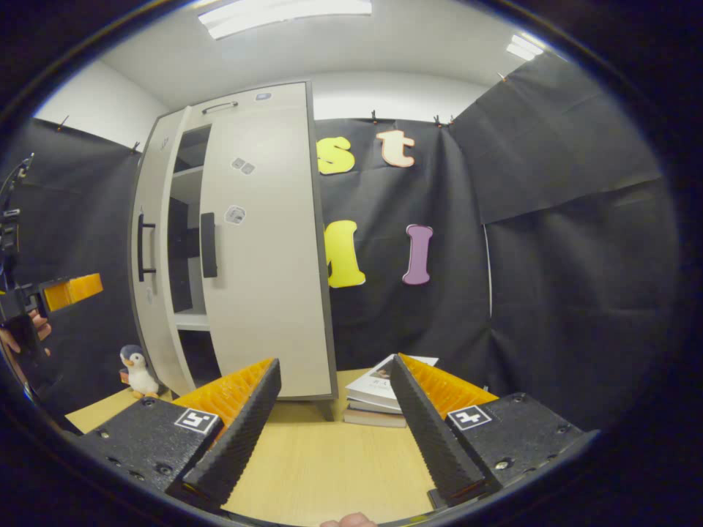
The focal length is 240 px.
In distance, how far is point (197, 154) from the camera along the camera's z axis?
58.0cm

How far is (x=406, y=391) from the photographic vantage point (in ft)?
0.355

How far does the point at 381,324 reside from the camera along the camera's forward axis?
3.292ft

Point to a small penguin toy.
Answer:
[138, 369]

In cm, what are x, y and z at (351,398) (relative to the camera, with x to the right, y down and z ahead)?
(1.0, 46.1, 60.0)

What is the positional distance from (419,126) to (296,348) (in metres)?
1.308

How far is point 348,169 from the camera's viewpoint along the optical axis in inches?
39.51

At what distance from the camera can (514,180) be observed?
732mm

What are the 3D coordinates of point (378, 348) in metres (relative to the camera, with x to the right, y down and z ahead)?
(0.133, 0.443, 1.010)

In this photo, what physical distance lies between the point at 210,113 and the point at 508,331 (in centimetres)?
143.5

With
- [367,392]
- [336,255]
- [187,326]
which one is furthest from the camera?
[336,255]

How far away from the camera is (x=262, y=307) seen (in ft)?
1.503

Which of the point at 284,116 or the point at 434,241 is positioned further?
the point at 434,241

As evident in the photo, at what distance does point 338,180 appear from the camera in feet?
3.254

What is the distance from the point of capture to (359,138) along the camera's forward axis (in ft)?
3.428

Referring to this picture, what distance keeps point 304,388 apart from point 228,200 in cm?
52.7

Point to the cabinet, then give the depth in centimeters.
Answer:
[240, 241], 44.9 centimeters

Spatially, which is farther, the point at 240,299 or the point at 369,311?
the point at 369,311

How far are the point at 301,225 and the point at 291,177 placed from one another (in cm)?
12.7
